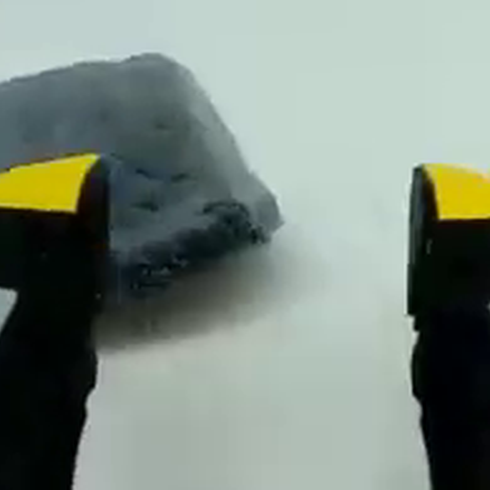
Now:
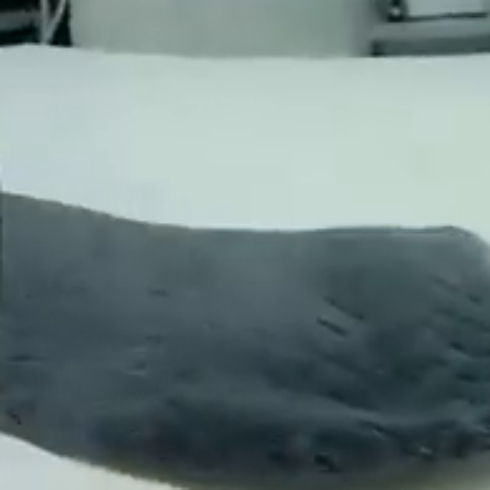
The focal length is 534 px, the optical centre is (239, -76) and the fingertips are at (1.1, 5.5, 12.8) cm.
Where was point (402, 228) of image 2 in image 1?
[102, 62]
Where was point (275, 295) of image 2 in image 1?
out of view
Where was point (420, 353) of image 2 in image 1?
[110, 183]
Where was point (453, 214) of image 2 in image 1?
[163, 43]
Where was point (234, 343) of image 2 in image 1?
out of view
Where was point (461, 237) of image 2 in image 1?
[157, 63]
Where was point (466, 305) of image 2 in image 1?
[151, 131]
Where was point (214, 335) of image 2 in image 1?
out of view
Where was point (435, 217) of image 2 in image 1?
[145, 48]
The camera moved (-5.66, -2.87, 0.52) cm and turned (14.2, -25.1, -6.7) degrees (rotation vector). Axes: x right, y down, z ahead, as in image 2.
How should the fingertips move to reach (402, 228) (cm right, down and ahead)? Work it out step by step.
In image 1: (102, 62)
Lens distortion: too large to triangulate
Depth ≈ 24.8 cm
Right of the camera ≈ 8.9 cm
Down from the camera ≈ 16.6 cm
From the fingertips = (right, down, depth) - fingertips = (8.9, 16.6, 24.8) - (1.1, 5.5, 12.8) = (7.8, 11.1, 12.0) cm
Would closing now pinch that exact spot? no
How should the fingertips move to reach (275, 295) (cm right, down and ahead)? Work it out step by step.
In image 1: out of view, so can't triangulate
Depth ≈ 19.7 cm
Right of the camera ≈ 1.6 cm
Down from the camera ≈ 16.6 cm
From the fingertips = (right, down, depth) - fingertips = (1.6, 16.6, 19.7) - (1.1, 5.5, 12.8) = (0.5, 11.1, 6.9) cm
Would closing now pinch that exact spot? no
